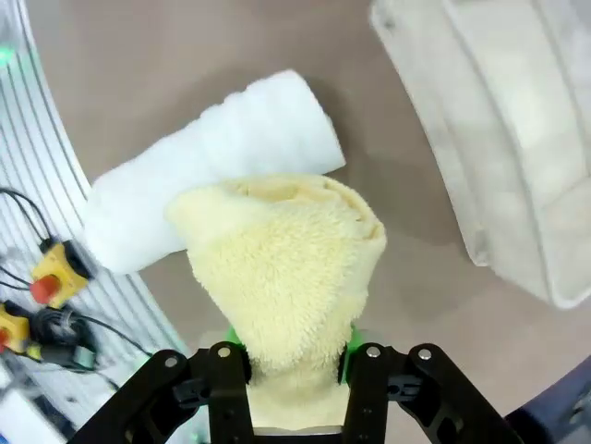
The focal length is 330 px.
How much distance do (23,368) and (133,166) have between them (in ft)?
2.060

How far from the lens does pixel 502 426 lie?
0.228ft

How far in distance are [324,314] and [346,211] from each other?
0.037m

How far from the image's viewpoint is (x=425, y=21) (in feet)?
0.600

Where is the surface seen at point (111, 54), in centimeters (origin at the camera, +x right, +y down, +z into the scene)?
(-18.3, -17.2, 26.4)

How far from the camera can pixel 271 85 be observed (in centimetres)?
21.8

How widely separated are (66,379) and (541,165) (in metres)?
0.842

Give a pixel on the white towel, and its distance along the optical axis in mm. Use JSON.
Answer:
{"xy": [202, 166], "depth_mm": 218}

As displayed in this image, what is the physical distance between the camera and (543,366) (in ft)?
1.184

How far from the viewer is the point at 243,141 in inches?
8.40

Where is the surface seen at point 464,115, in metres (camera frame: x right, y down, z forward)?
(0.119, -0.080, 0.207)

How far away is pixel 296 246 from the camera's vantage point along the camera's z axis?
0.368 ft

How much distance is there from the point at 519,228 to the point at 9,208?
0.708m

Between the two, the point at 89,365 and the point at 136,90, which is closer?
the point at 136,90

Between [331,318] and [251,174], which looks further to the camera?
[251,174]

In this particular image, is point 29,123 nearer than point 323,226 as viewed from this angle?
No

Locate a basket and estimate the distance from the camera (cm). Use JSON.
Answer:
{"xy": [499, 139], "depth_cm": 18.3}

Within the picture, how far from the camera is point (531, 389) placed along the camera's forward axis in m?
0.371

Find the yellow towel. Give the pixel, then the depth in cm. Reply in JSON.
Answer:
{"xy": [276, 268], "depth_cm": 11.2}

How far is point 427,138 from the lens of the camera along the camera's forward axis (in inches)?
11.20
